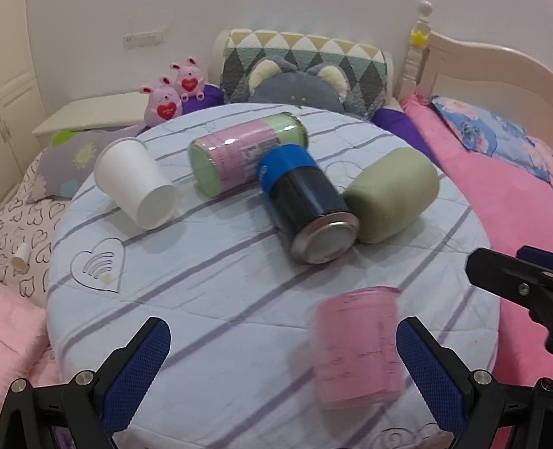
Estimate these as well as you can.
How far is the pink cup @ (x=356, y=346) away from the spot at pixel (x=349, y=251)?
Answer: about 5.1 in
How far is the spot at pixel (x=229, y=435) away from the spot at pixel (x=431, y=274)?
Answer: about 9.0 in
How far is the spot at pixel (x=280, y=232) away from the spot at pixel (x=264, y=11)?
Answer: about 45.3 in
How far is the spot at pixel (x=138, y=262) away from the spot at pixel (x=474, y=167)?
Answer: about 37.2 in
